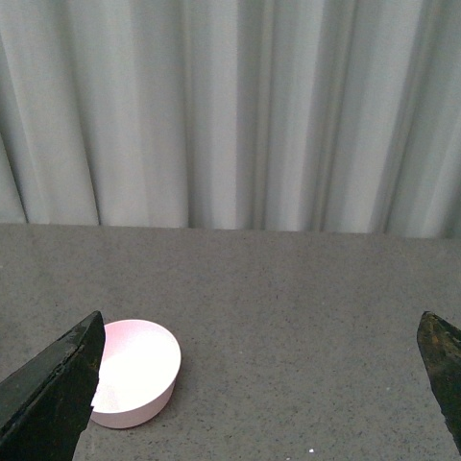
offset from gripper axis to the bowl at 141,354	left by 10.6 cm, then down by 28.5 cm
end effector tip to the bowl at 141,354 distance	39.3 cm
